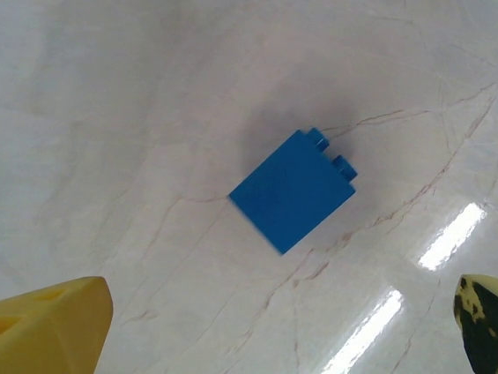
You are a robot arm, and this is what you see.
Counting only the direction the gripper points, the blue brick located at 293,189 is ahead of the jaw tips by 1.8 in.
